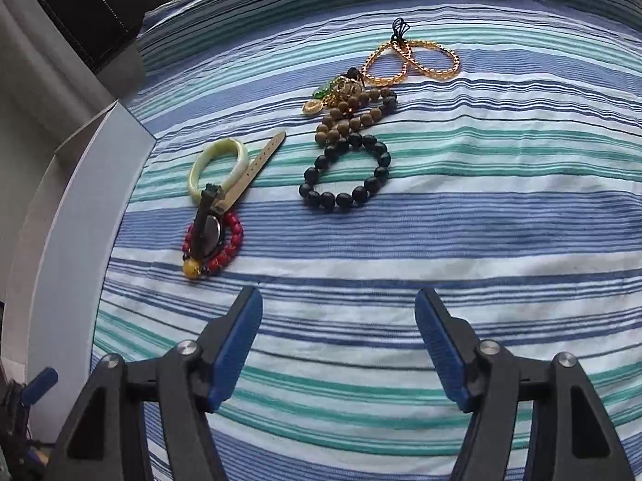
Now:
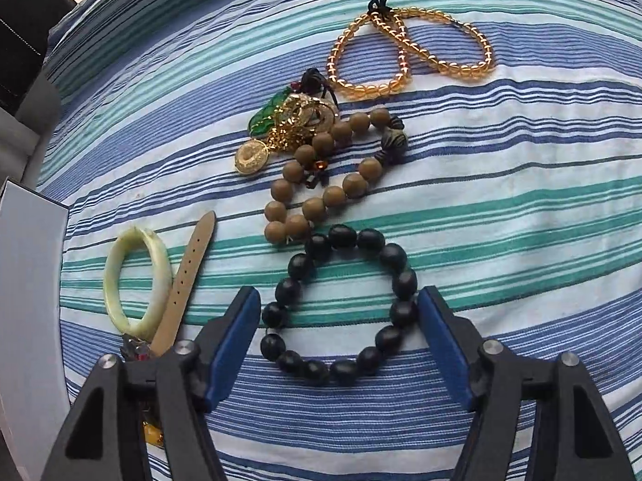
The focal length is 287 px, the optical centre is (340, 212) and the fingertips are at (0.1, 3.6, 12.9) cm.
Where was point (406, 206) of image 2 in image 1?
[391, 131]
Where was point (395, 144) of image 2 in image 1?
[389, 102]
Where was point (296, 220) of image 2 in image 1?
[333, 133]
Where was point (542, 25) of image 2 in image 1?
[504, 51]
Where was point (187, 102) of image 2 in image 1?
[271, 81]
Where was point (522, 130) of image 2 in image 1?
[464, 101]
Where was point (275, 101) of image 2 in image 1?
[330, 81]
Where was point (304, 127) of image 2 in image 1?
[344, 93]
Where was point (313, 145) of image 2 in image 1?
[347, 101]
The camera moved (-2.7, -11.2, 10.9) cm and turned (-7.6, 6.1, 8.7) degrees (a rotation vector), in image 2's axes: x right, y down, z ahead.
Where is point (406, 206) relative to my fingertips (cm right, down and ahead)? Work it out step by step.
Same point in image 1: (391, 131)
Lens distortion: small
Corrected for the turn = (391, 131) rotated by (7.6, -6.1, -8.7) degrees = (346, 84)
Shift in y = 84 − 206 = -122 px
Pixels from centre = 84 − 212 = -128 px
Depth = (focal length × move down − pixels from centre × move ahead) / shift = (287 × (-11.2) − (-128) × 10.9) / (-122) = (-3214.4 − (-1395.2)) / (-122) = -1819.2 / (-122) = 14.9 cm
Right of the camera = (x − centre x) × depth / focal length = (406 − 340) × 14.9 / 287 = 3.4 cm
Down from the camera = (y − centre y) × depth / focal length = (206 − 212) × 14.9 / 287 = -0.3 cm
From the fingertips = (right, down, depth) − fingertips = (3.4, -0.3, 14.9) − (0.1, 3.6, 12.9) = (3.3, -3.9, 2.0) cm
Would the fingertips close on that exact spot? no
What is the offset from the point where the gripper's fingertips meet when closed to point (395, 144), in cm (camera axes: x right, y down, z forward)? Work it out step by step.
Same point in image 1: (389, 102)
Lens distortion: too large to triangulate
Depth ≈ 14.3 cm
Right of the camera ≈ 2.9 cm
Down from the camera ≈ -3.5 cm
From the fingertips = (right, down, depth) − fingertips = (2.9, -3.5, 14.3) − (0.1, 3.6, 12.9) = (2.8, -7.1, 1.4) cm
Would the fingertips close on that exact spot? no
